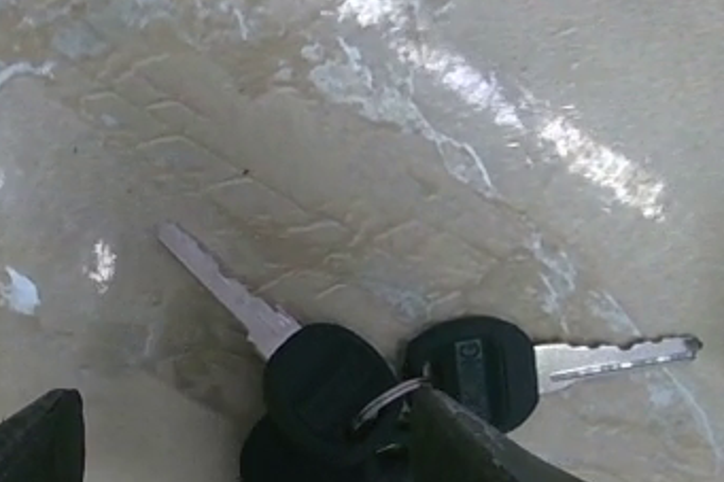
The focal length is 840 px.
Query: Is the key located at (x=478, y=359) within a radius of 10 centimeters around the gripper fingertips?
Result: yes
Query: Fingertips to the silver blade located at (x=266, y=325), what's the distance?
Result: Estimated at 3.4 centimeters.
